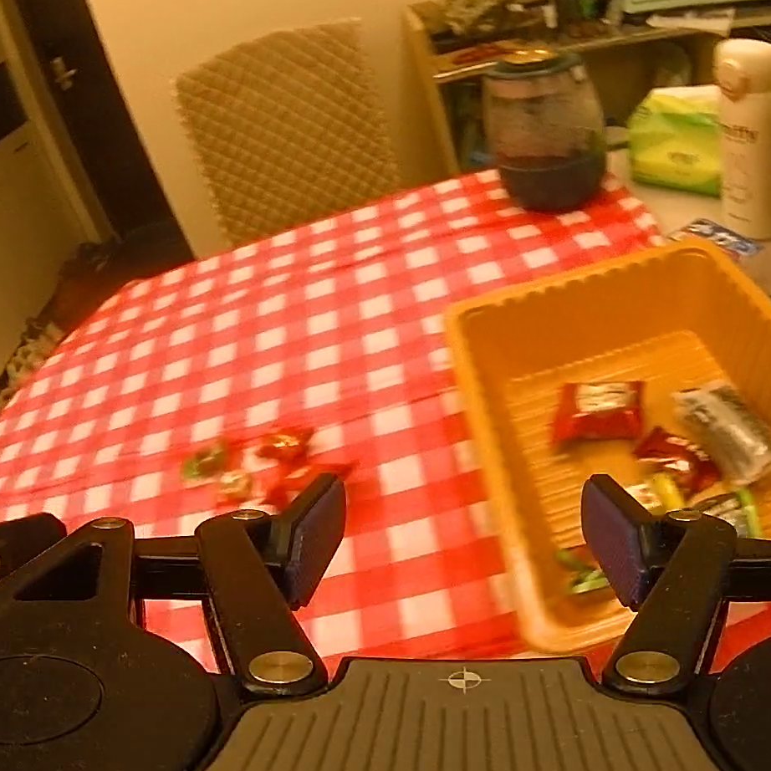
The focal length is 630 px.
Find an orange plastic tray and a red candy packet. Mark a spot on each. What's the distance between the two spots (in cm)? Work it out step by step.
Orange plastic tray: at (671, 319), depth ≈ 46.7 cm
Red candy packet: at (592, 409), depth ≈ 39.3 cm
Offset across the image ≈ 9.9 cm
Depth offset = 46.7 − 39.3 = 7.4 cm
Distance = √(offset across the image² + depth offset²) = √(9.9² + 7.4²) = 12.4 cm
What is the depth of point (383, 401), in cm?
48.6
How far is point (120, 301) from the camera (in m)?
0.76
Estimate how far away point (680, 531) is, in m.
0.09
